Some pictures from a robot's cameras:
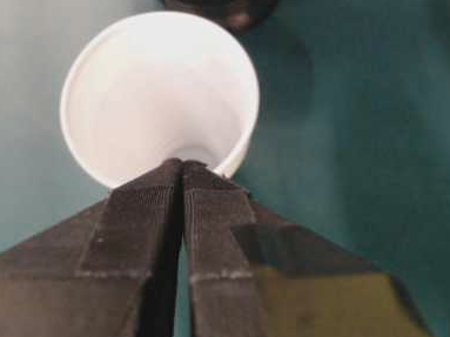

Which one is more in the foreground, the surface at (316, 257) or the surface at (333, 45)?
The surface at (316, 257).
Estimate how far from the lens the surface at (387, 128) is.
Roughly 0.345 meters.
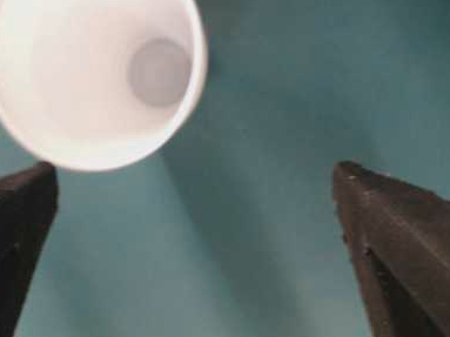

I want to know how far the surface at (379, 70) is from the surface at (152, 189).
Roughly 0.108 meters.
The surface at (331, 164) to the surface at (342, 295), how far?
Roughly 0.054 meters.
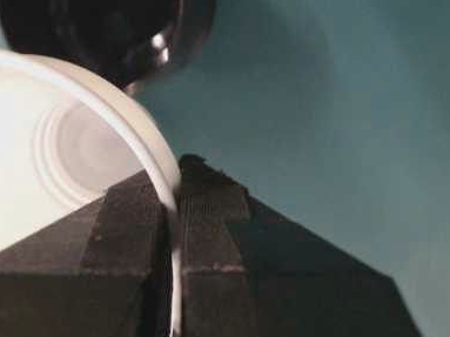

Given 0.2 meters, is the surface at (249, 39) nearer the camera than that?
No.
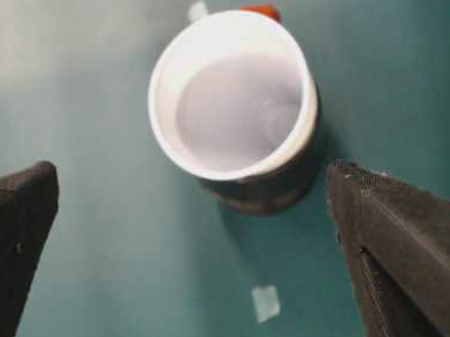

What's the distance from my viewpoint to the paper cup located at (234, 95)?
Roughly 0.383 meters.
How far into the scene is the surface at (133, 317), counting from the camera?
Roughly 0.391 meters.
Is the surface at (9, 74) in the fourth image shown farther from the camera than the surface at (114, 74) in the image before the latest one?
Yes.
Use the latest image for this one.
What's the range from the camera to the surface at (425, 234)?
Roughly 0.082 meters.
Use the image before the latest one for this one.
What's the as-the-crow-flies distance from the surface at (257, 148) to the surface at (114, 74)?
Roughly 0.071 meters.
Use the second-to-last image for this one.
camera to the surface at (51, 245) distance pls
Roughly 0.081 meters.
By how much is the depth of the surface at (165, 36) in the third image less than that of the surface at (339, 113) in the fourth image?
0.094 meters.
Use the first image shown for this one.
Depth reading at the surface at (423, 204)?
Roughly 0.328 meters.
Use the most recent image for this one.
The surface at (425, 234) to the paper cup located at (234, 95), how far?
Roughly 0.304 meters.
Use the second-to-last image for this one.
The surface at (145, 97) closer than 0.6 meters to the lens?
Yes.
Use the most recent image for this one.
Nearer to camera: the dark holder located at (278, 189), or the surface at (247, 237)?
The dark holder located at (278, 189).
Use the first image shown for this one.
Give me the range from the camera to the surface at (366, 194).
Roughly 0.334 meters.
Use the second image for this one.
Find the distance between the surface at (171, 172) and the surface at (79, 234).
Roughly 0.051 meters.
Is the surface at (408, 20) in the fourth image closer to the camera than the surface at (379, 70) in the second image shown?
No.
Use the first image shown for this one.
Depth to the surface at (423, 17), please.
Roughly 0.365 meters.
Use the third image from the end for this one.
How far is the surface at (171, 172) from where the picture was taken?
Roughly 0.319 meters.
